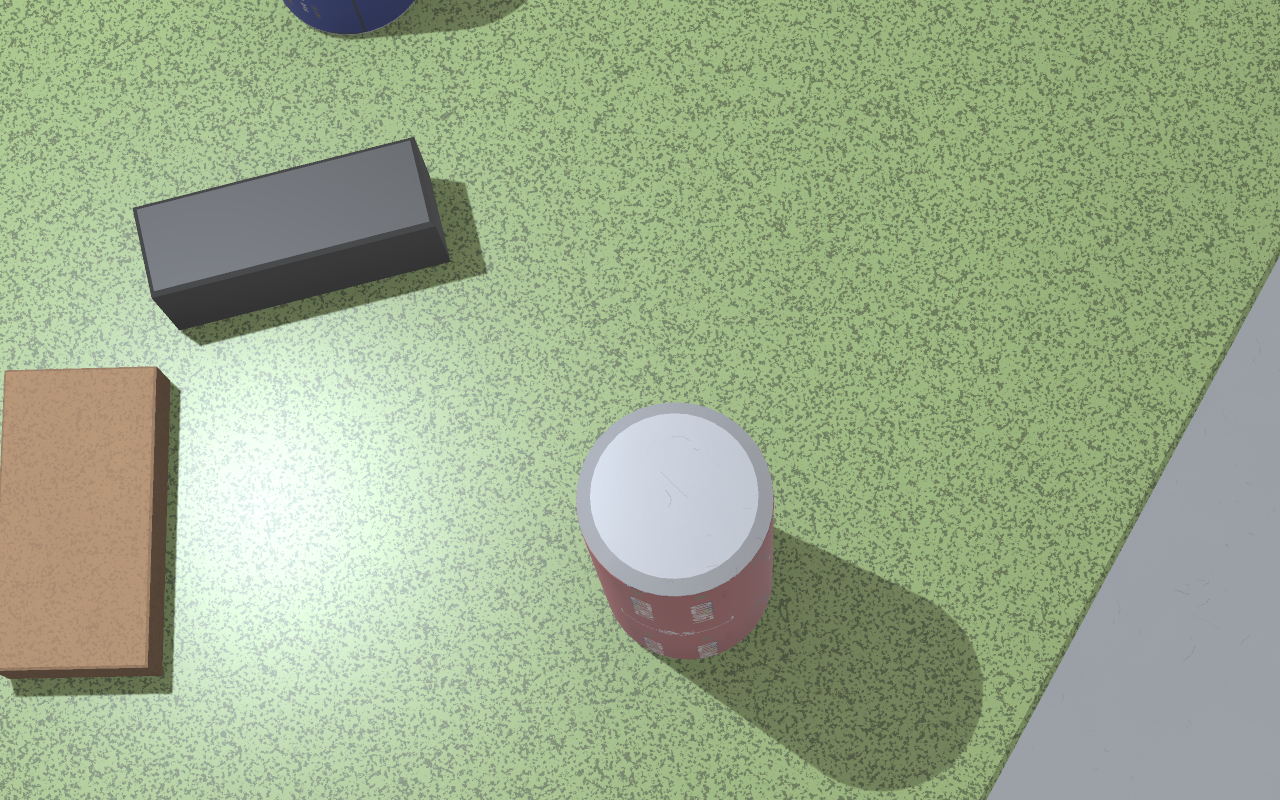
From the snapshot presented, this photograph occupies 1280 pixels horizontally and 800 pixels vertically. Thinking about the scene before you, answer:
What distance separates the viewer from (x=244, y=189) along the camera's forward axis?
807mm

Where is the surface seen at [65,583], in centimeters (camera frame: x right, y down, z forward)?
(-17.9, 5.7, 80.2)

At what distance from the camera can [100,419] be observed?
814mm

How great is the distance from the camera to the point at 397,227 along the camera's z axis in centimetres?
80.2

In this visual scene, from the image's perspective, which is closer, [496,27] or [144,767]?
[144,767]

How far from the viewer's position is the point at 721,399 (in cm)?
82.8

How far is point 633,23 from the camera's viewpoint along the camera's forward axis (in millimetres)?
859

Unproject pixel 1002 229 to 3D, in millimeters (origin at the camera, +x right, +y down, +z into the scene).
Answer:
(118, -56, 836)

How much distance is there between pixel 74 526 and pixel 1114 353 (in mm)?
335

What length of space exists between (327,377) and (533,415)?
0.069 m

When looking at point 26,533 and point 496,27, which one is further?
point 496,27

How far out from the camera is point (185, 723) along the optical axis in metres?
0.811

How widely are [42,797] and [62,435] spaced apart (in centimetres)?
11.4

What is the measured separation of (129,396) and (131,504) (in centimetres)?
3.5

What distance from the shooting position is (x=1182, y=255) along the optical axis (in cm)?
83.1

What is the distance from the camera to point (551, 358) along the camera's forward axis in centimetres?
83.3
